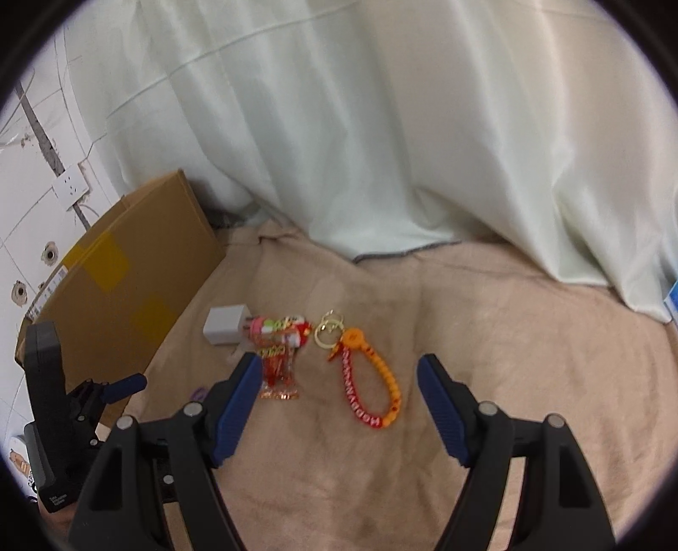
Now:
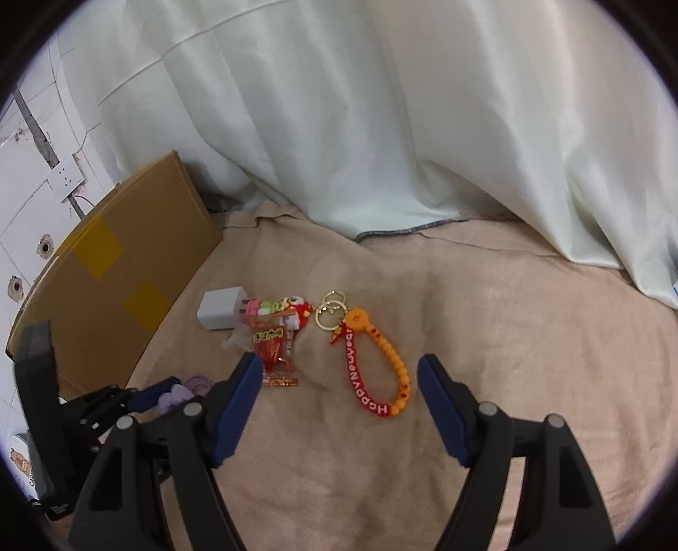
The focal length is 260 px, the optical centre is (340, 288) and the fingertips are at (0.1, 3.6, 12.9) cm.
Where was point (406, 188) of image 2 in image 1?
[402, 211]
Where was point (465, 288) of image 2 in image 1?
[456, 309]
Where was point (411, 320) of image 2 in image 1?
[403, 340]
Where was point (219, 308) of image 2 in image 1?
[224, 324]
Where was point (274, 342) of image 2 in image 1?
[276, 358]
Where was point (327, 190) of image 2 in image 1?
[327, 212]
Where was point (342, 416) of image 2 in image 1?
[339, 427]
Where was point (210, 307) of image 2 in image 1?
[215, 324]
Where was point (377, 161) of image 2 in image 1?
[375, 185]
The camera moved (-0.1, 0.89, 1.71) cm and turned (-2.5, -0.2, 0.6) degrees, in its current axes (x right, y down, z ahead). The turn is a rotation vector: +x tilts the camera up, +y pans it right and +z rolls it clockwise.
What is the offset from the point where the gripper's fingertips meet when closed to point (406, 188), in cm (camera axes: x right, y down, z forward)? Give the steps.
Match in image 1: (402, 211)
Lens distortion: too large to triangulate
Estimated depth ≈ 29.5 cm
Right of the camera ≈ 8.1 cm
Down from the camera ≈ -12.3 cm
Offset = (right, down, depth) − fingertips = (8.1, -12.3, 29.5) − (0.1, 3.6, 12.9) = (8.0, -15.9, 16.6) cm
If I closed now, would that point be between the fingertips? no
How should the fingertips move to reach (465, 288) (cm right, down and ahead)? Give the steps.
Match in image 1: (456, 309)
Lens distortion: small
Without the rotation = (456, 309) rotated by (2.5, 0.2, -0.6) degrees = (457, 296)
Shift in x = 457 − 465 = -8 px, too small to triangulate
Estimated depth ≈ 21.1 cm
Right of the camera ≈ 11.1 cm
Down from the camera ≈ 0.0 cm
Offset = (right, down, depth) − fingertips = (11.1, 0.0, 21.1) − (0.1, 3.6, 12.9) = (11.0, -3.6, 8.2) cm
If I closed now, would that point be between the fingertips? no
